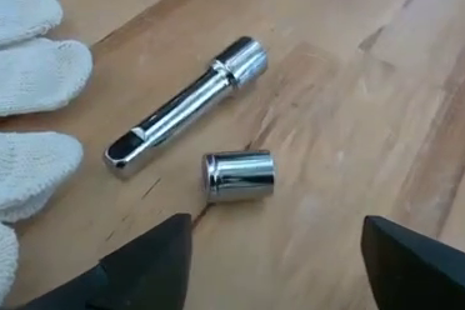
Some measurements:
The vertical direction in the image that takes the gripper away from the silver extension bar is down.
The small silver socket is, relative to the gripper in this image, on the left.
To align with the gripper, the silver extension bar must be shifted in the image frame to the right.
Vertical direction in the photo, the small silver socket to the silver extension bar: up.
